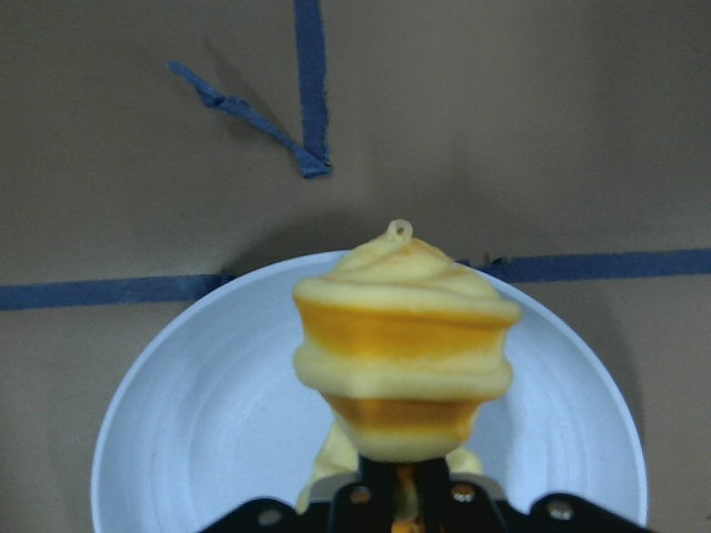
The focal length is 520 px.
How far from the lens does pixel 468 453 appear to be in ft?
0.47

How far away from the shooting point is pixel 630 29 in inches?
6.96

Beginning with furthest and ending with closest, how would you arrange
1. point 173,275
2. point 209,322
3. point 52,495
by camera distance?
point 52,495 → point 173,275 → point 209,322

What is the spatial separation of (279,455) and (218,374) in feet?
0.14

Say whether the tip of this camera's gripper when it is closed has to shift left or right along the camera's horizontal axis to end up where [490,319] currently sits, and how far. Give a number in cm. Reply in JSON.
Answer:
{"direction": "right", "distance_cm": 2.0}

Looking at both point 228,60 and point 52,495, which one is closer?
point 228,60

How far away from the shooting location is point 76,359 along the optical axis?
208mm

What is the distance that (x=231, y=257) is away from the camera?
197 mm

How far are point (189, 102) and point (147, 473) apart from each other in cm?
14.1

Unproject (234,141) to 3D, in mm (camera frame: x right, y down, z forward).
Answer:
(-45, -46, 188)

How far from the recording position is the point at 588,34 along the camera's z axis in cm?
17.8

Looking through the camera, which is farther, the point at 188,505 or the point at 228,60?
the point at 188,505

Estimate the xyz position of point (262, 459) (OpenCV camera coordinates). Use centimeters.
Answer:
(-3.9, 7.8, 21.0)

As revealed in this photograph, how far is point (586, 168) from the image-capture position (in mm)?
186

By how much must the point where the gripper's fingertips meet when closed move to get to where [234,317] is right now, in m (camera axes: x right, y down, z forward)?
(-0.055, -0.040, 0.022)

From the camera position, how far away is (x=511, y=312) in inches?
5.06

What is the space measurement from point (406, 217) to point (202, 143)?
0.08 m

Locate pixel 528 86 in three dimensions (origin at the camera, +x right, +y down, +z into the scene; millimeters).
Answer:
(60, -64, 182)

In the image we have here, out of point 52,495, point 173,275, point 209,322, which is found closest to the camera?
point 209,322

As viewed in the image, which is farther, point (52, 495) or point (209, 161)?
point (52, 495)

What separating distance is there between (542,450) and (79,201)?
20.3 cm

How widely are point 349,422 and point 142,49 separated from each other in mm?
149

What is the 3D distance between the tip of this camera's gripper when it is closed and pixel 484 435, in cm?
6.1

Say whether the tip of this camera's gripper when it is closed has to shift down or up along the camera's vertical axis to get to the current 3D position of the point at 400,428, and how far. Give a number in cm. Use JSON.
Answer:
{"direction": "up", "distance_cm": 2.0}

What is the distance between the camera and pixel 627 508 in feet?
0.61

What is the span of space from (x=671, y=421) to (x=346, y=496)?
0.518ft

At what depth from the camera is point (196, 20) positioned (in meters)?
0.18
